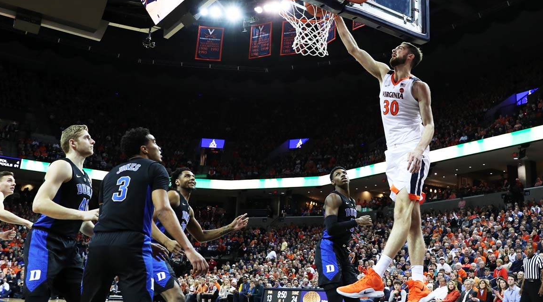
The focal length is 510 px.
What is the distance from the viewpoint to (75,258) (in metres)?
4.44

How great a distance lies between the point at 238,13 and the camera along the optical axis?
2346 centimetres

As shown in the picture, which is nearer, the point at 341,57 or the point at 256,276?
the point at 256,276

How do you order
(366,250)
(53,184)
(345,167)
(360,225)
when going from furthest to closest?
(345,167) > (366,250) > (360,225) > (53,184)

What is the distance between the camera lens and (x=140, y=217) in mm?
3403

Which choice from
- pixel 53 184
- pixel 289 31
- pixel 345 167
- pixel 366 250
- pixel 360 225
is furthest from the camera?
pixel 345 167

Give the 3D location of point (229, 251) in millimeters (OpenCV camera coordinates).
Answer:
(-2261, 5439, 27626)

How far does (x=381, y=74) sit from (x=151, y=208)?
2.31 metres

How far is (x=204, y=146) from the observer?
34.8 meters

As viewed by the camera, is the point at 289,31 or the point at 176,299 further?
the point at 289,31

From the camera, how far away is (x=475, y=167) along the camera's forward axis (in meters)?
26.4

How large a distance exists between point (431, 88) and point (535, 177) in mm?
7960

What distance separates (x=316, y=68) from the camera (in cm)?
3119

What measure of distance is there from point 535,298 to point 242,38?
73.2ft

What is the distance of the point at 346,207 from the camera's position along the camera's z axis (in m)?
5.78

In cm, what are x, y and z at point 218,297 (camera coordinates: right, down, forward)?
(-196, 538, 1881)

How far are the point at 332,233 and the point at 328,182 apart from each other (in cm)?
2341

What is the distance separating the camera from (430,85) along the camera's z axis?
29.3 m

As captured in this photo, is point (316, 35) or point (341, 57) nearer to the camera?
point (316, 35)

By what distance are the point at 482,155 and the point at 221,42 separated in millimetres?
13428

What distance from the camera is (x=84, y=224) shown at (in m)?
4.91

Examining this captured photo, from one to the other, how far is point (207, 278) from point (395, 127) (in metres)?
17.6

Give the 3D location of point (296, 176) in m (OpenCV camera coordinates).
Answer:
(1.51, 1.50, 30.30)
